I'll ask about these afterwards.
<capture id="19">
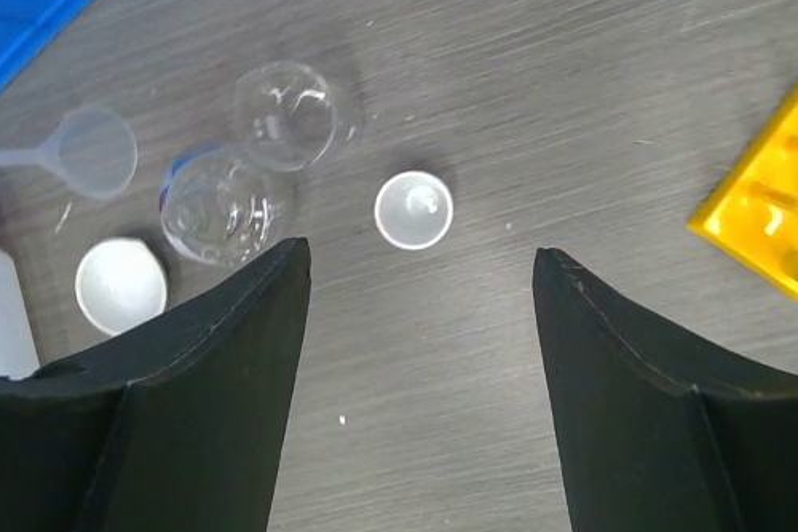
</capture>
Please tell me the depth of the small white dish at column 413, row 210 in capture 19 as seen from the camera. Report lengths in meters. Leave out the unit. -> 0.381
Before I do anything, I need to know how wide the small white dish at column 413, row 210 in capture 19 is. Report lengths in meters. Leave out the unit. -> 0.045
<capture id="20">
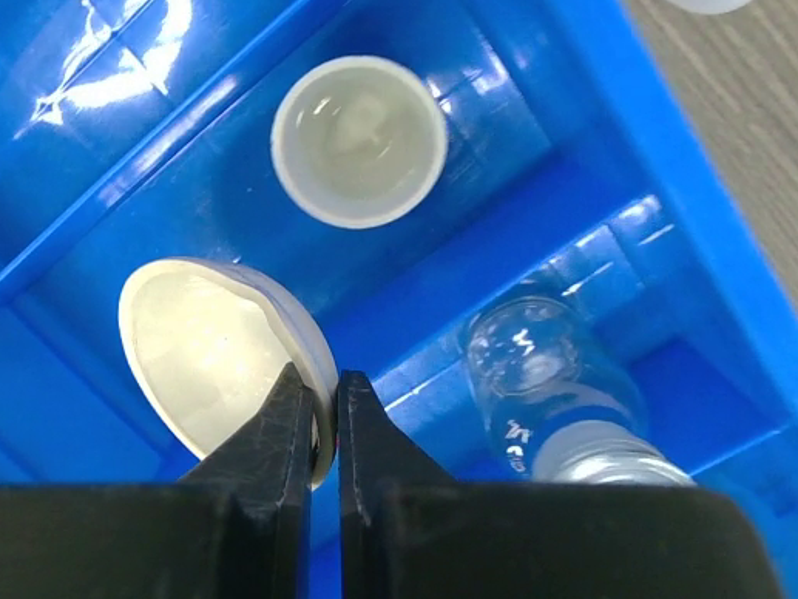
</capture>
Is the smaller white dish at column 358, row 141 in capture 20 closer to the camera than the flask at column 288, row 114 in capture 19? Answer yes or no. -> yes
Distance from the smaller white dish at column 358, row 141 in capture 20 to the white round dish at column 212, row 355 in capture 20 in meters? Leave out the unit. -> 0.069
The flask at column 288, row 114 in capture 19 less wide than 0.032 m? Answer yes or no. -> no
